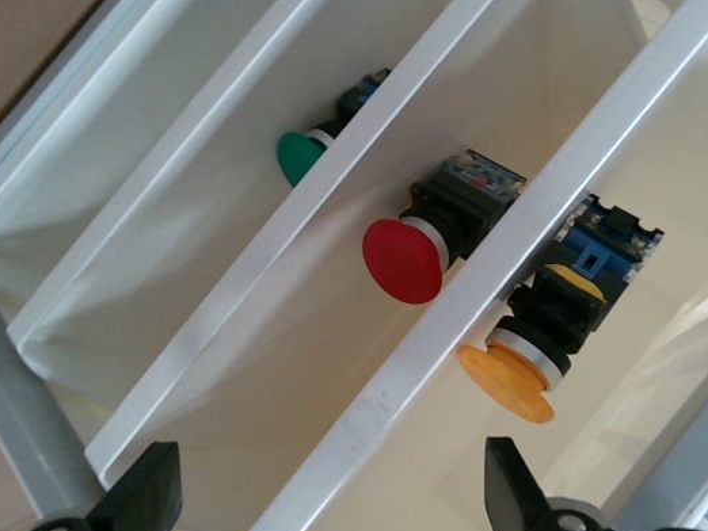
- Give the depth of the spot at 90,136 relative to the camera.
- 9.9 inches.
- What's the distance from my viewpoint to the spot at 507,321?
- 6.8 inches.
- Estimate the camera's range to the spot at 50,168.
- 9.8 inches.
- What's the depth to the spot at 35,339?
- 8.4 inches.
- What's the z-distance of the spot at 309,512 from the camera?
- 5.6 inches.
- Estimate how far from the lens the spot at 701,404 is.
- 4.9 inches.
